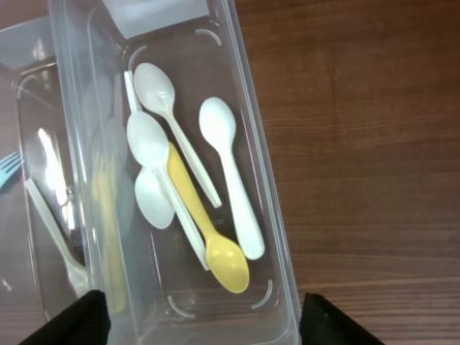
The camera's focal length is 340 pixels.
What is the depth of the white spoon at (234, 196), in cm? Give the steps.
Physical size ≈ 15.3 cm
Edges: (211, 98), (249, 258)
Size in pixels = √((249 − 211)² + (258 − 98)²) = 164 px
Distance = focal length × physical size ÷ size in pixels = 340 × 15.3 ÷ 164 = 31.7 cm
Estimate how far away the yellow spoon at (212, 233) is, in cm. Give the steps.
Physical size ≈ 15.0 cm
Edges: (169, 148), (242, 292)
Size in pixels = √((242 − 169)² + (292 − 148)²) = 161 px
Distance = focal length × physical size ÷ size in pixels = 340 × 15.0 ÷ 161 = 31.7 cm
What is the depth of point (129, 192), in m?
0.341
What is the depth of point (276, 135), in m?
0.321
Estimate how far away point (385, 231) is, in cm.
29.5
